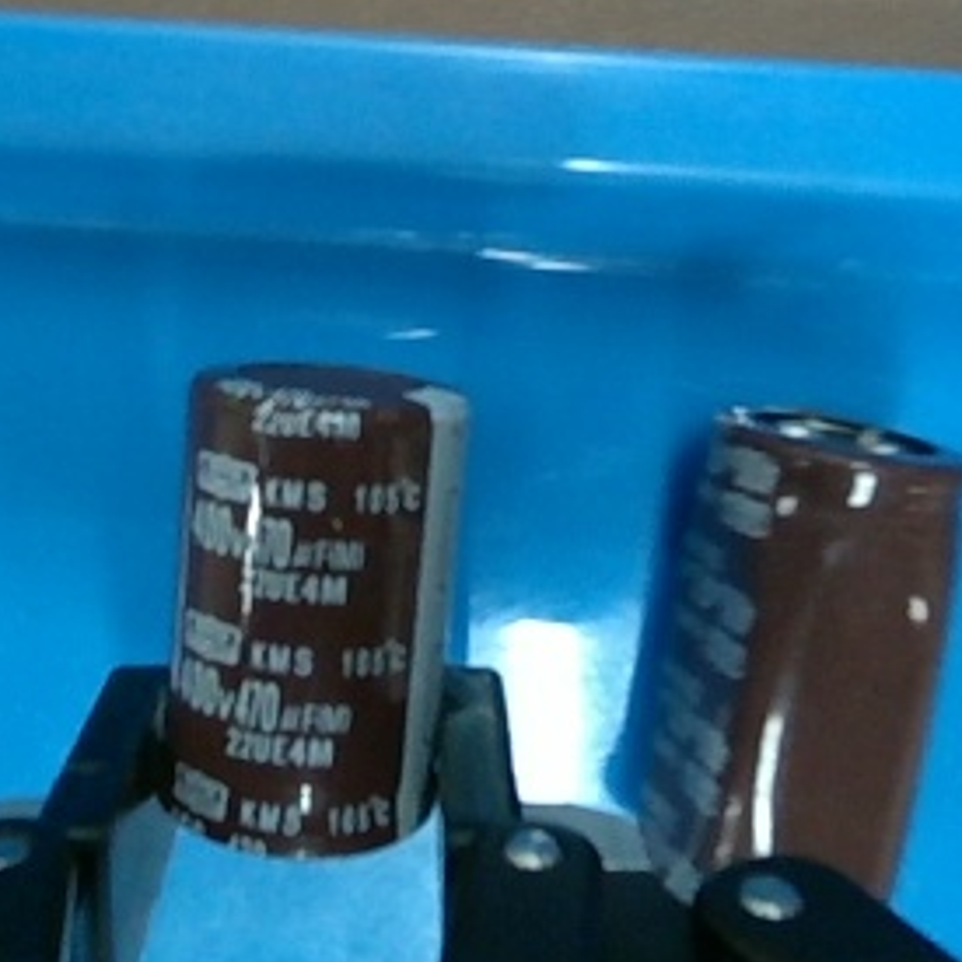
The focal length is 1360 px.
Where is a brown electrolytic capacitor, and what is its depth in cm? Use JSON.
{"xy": [309, 606], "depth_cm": 13.2}
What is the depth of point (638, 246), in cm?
16.6
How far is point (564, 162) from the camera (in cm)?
14.1
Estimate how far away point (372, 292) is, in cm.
17.1
